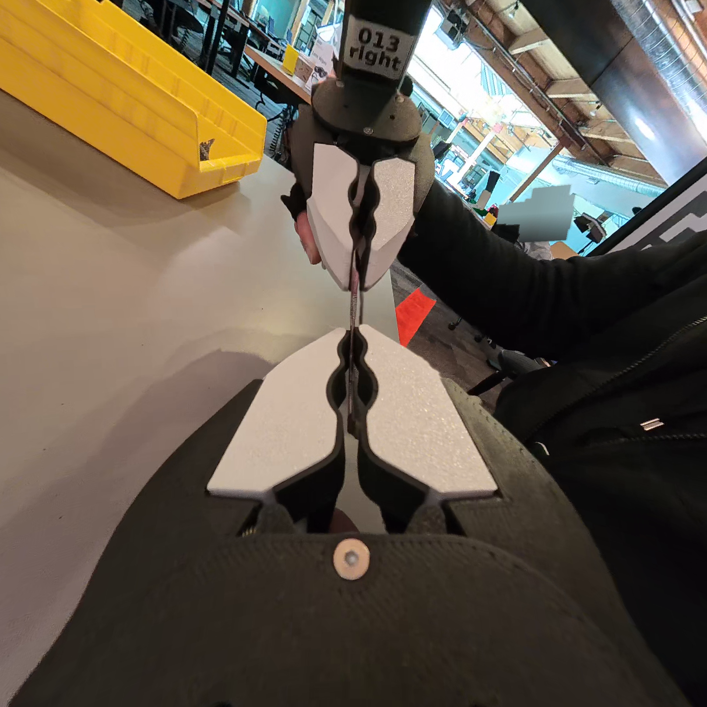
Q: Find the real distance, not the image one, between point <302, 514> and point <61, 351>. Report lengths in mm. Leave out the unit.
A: 213
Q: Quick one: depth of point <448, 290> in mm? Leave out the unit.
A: 372
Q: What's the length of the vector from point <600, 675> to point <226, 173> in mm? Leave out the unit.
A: 513
